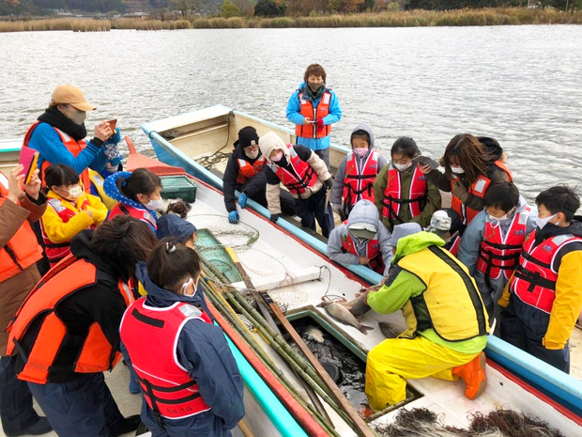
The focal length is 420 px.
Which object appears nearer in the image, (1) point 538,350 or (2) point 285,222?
(1) point 538,350

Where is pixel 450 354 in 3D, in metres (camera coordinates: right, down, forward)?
(0.99, 0.85, 2.61)

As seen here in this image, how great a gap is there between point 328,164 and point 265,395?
4.28 meters

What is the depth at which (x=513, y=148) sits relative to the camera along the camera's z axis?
10266mm

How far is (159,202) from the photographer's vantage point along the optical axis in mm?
3223

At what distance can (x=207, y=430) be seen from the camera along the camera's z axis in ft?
6.56

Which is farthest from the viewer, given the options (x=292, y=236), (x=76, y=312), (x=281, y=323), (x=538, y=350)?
(x=292, y=236)

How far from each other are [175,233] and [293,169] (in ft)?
6.20

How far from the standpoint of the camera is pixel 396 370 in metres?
2.72

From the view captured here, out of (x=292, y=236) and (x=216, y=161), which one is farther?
(x=216, y=161)

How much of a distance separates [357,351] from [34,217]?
8.23ft

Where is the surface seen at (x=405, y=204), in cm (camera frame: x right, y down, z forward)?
(105, -13, 387)

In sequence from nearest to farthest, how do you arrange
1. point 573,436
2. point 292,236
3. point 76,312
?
point 76,312, point 573,436, point 292,236

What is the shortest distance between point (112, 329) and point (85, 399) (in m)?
0.56

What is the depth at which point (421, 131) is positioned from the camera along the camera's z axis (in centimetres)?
1184

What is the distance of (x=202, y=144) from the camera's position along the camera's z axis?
8.52 m

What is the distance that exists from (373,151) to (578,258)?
2225 mm

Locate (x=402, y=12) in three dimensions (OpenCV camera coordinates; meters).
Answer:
(11.93, -22.04, 45.03)

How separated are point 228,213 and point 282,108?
9664mm

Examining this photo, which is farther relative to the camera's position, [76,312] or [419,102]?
[419,102]

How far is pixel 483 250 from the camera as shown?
319cm

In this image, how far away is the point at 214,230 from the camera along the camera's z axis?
509 cm

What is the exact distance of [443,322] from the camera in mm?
2602
